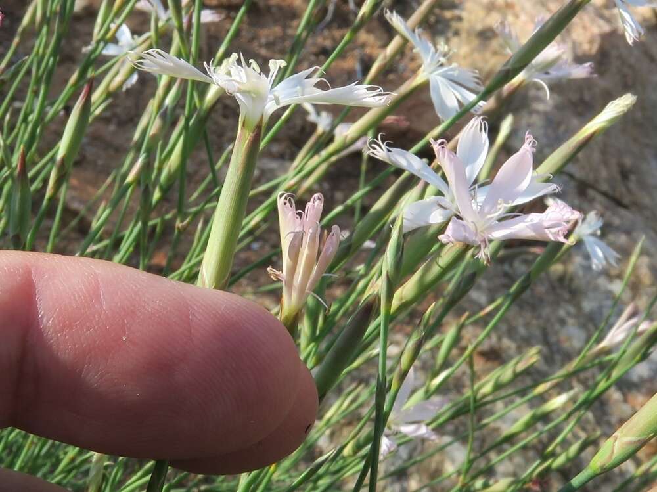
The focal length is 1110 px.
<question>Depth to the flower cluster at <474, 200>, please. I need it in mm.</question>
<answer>From the lens, the flower cluster at <474, 200> is about 118mm away.</answer>
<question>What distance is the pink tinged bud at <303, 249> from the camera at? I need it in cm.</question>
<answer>The depth of the pink tinged bud at <303, 249> is 10.4cm.</answer>
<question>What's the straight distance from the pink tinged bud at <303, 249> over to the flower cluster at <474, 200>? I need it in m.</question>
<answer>Going straight from the pink tinged bud at <303, 249> to the flower cluster at <474, 200> covers 0.023m.</answer>
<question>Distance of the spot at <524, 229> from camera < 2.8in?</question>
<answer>no</answer>
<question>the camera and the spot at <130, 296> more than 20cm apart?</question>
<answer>no</answer>
